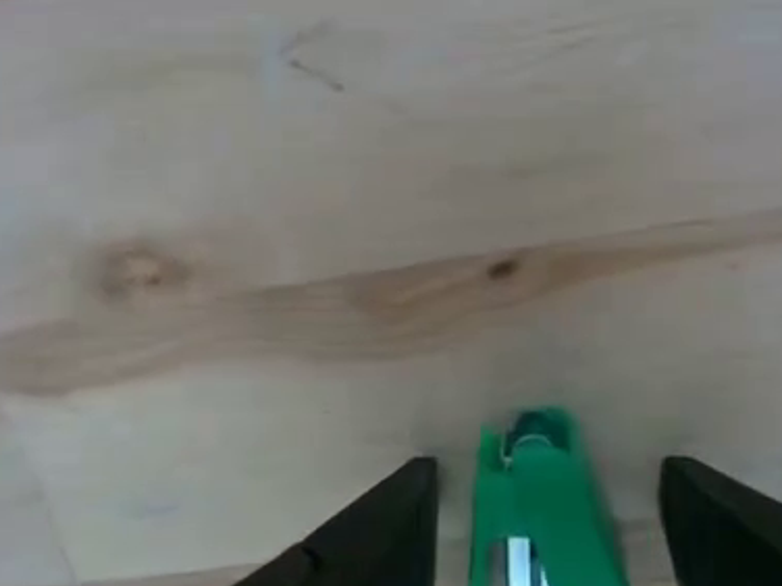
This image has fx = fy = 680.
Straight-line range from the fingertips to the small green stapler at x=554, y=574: 0.016 metres.
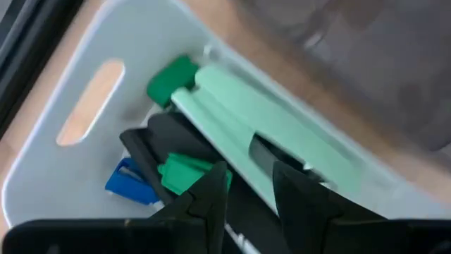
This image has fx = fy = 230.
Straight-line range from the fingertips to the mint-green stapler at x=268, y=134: 0.025 metres.
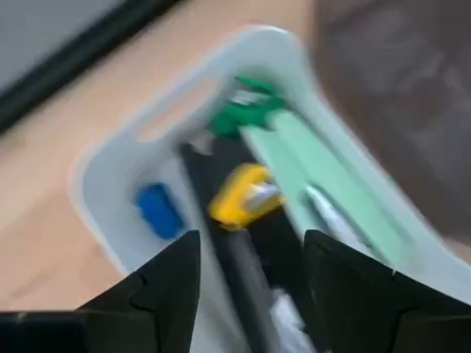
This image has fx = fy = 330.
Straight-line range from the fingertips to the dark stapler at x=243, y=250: 0.088 metres.
